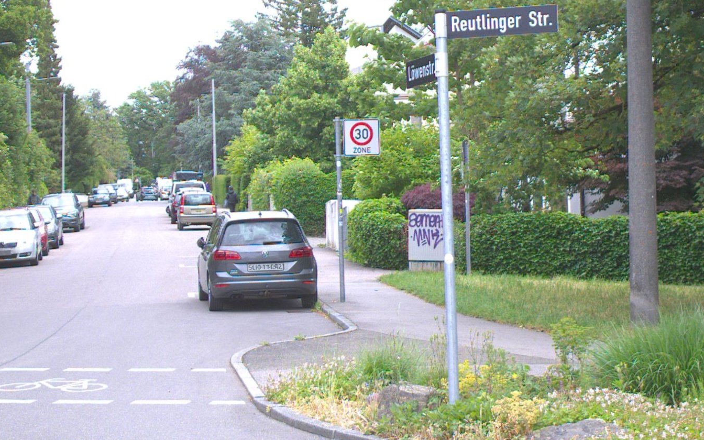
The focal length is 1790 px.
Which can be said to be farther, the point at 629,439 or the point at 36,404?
the point at 36,404

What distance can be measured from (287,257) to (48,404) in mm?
12274

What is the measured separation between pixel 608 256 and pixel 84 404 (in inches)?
901

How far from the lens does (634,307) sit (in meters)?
27.3

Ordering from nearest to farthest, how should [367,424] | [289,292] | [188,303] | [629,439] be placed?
[629,439], [367,424], [289,292], [188,303]

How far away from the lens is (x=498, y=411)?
1246 centimetres

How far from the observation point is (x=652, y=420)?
38.2 feet

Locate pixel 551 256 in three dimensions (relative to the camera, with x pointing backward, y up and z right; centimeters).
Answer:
(-3809, -78, 424)

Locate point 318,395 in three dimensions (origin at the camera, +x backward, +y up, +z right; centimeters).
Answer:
(-1477, -144, -28)

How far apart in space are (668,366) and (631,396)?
1.16 ft

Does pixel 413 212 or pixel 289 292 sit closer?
pixel 289 292

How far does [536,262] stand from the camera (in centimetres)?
3820

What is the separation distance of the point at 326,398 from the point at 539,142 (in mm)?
10733

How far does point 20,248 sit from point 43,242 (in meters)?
0.61

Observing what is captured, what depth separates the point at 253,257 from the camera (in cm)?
2816

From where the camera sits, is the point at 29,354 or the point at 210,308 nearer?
the point at 29,354

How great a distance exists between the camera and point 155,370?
19.4 metres

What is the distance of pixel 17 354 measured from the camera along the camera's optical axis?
71.5 feet

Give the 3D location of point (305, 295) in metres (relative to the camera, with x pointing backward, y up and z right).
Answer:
(-28.39, -1.18, -0.75)

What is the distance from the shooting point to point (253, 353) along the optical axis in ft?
70.2

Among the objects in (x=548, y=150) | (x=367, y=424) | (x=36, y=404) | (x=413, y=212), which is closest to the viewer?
(x=367, y=424)

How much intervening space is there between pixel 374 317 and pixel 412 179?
21397 millimetres

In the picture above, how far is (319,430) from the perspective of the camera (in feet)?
44.6
